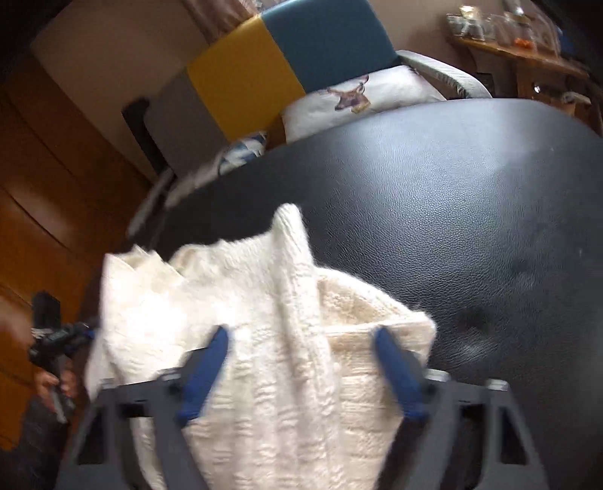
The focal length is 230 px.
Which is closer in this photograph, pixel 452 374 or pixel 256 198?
pixel 452 374

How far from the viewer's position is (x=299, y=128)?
0.58 metres

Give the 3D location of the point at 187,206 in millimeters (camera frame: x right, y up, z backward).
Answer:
(-232, 115, -424)

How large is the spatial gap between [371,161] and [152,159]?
1.20m

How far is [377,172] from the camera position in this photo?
22.4 cm

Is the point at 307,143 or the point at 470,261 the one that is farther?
the point at 307,143

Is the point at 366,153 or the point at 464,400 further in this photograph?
the point at 366,153

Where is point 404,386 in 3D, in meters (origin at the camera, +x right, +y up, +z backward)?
(0.038, -0.045, -0.070)

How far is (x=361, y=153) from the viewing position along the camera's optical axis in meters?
0.25

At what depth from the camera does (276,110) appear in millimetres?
718

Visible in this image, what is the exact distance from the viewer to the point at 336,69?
0.57 metres

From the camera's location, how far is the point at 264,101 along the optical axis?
2.280ft

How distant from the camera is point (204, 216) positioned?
1.175 feet

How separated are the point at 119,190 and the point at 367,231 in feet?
5.20

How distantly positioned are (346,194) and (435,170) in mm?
99

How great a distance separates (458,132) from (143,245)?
2.125 ft

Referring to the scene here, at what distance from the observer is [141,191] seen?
49.90 inches

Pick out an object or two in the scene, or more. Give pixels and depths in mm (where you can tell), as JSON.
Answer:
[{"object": "black leather seat", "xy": [471, 207], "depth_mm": 156}, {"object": "sweater", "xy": [263, 300]}, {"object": "deer-print cushion", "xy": [361, 98], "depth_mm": 496}]
